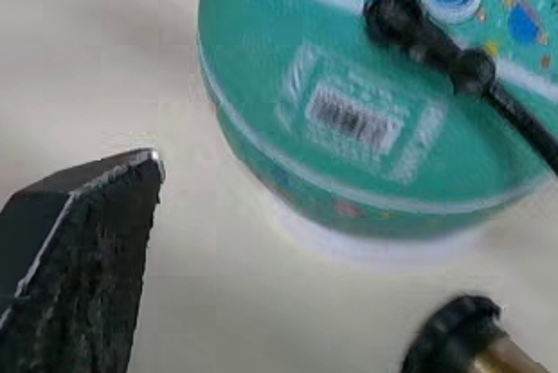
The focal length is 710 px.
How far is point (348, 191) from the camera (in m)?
0.26
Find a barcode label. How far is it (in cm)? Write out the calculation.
Position in the image: (341, 114)
Opposite edges: (311, 98), (395, 140)
Size in pixels = √((395 - 311)² + (140 - 98)²) = 94 px
Actual size ≈ 3.2 cm
Distance = focal length × actual size / size in pixels = 710 × 3.2 / 94 = 24.2 cm
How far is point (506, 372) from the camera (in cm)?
22.9
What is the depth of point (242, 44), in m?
0.26
